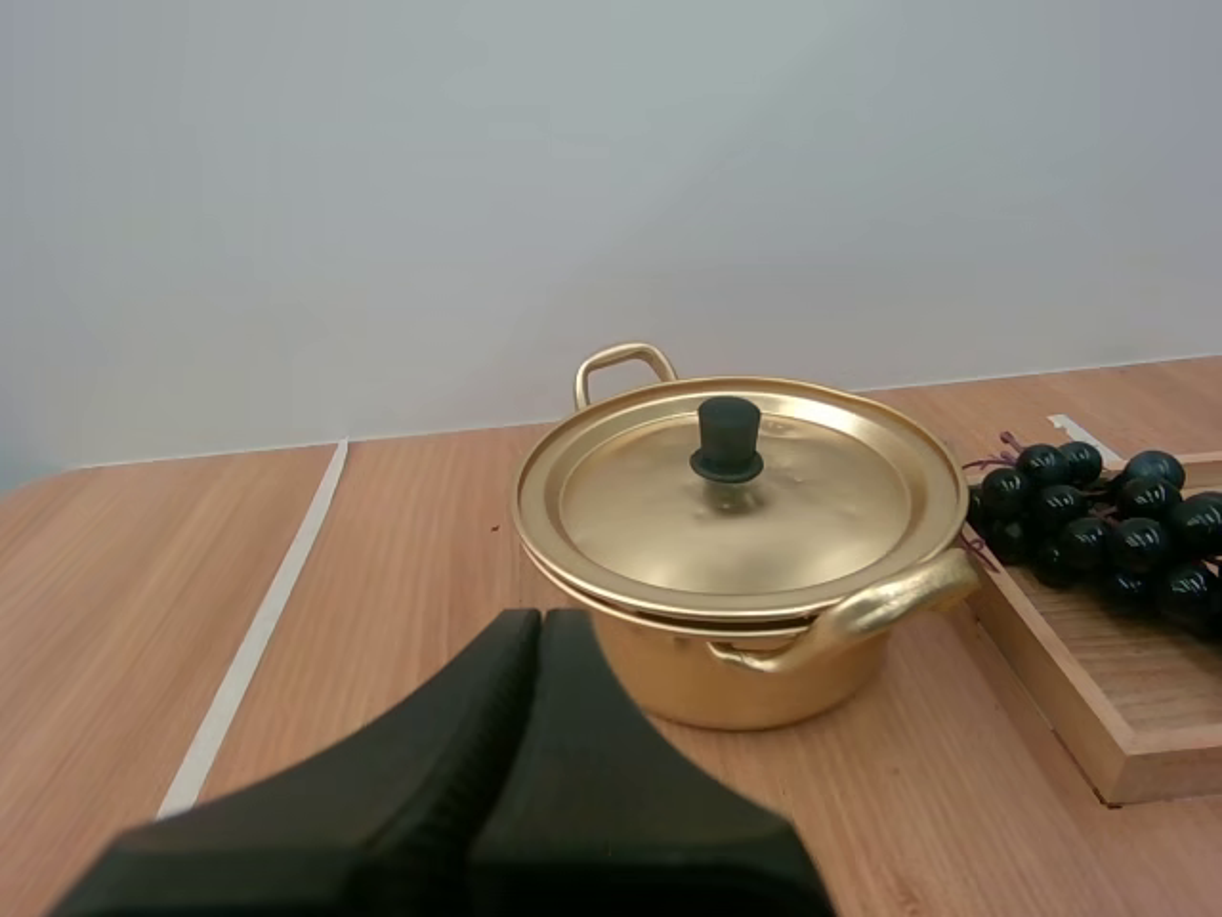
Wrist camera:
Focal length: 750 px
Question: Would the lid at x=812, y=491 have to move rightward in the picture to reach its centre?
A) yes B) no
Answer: B) no

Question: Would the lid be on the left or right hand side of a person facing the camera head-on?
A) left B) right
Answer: A) left

